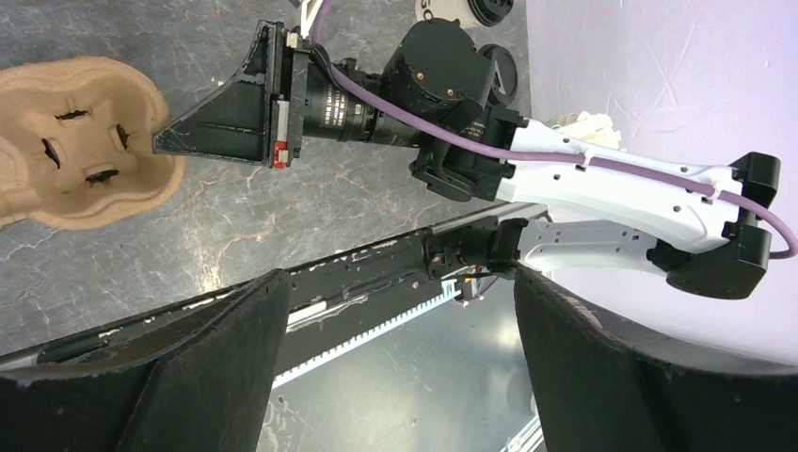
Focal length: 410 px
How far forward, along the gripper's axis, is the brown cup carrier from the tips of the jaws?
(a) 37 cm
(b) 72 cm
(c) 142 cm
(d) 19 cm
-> d
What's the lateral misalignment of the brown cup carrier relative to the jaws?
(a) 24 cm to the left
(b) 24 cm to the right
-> a
